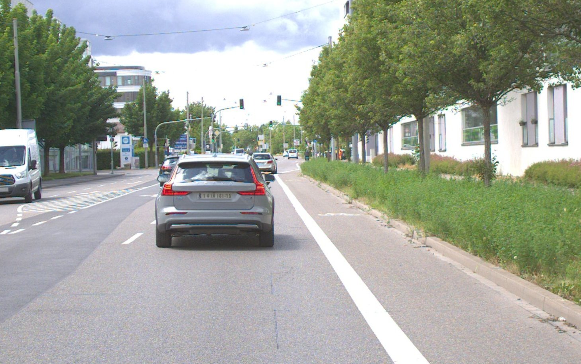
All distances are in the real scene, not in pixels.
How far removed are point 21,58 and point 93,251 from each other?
58831 millimetres

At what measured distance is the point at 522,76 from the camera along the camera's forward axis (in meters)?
27.5

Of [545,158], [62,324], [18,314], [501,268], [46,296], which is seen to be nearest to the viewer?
[62,324]

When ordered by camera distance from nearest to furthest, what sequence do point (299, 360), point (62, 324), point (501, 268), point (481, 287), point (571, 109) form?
point (299, 360)
point (62, 324)
point (481, 287)
point (501, 268)
point (571, 109)

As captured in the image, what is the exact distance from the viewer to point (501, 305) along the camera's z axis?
13.7 meters

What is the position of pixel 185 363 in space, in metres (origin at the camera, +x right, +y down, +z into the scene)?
(-0.75, 1.29, 9.79)

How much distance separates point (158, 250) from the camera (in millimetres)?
21236

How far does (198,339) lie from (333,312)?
7.71ft

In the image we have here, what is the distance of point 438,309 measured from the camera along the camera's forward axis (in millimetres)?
13305

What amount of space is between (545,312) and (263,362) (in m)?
4.17

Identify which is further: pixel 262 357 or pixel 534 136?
pixel 534 136

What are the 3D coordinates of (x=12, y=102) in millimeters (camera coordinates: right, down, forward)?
(-15515, -4430, 75929)

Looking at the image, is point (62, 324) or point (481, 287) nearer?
point (62, 324)

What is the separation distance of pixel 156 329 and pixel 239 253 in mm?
8874

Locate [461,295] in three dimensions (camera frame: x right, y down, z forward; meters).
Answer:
(1.83, 1.20, 14.60)

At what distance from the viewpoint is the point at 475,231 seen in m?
18.2

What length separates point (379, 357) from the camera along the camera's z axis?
10211mm

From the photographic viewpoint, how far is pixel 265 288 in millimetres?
15302

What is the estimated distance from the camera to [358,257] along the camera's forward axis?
64.7ft

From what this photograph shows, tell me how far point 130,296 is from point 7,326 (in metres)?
2.55

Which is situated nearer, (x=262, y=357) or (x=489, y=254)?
(x=262, y=357)

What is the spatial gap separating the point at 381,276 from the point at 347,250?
4.49m

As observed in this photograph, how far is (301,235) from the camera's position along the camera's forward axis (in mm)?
25173
